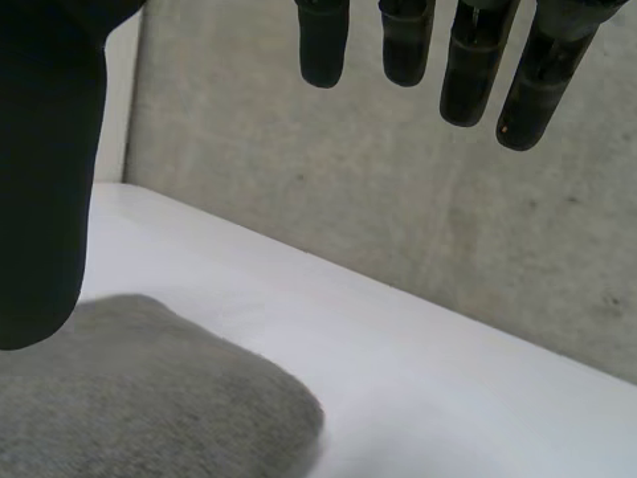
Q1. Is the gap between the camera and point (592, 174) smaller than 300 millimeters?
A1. No

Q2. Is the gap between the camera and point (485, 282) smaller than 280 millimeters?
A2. No

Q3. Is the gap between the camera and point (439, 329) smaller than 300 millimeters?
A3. No

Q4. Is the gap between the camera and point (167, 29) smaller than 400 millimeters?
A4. No

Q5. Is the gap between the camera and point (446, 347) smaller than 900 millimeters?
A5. Yes

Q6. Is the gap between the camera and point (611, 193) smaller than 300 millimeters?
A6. No

